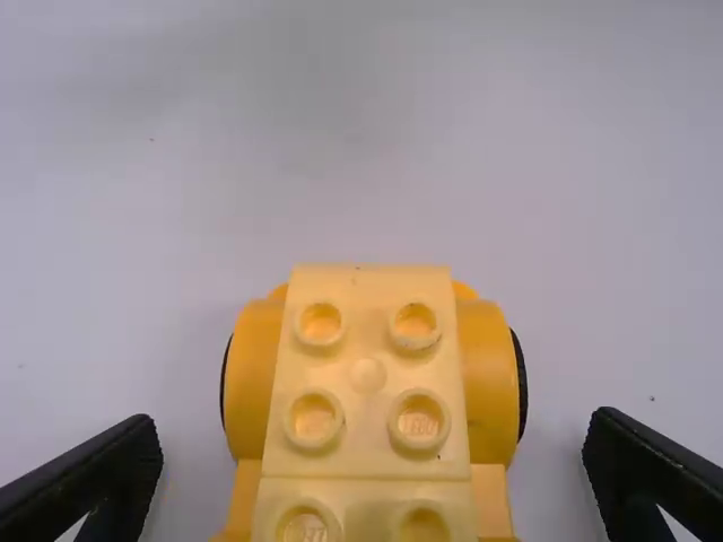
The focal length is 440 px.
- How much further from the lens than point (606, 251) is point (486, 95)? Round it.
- Something like 2 inches.
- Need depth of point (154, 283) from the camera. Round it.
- 5 inches from the camera.
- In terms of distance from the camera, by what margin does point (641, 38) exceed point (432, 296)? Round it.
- Approximately 5 inches.
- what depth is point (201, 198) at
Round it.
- Looks like 6 inches.
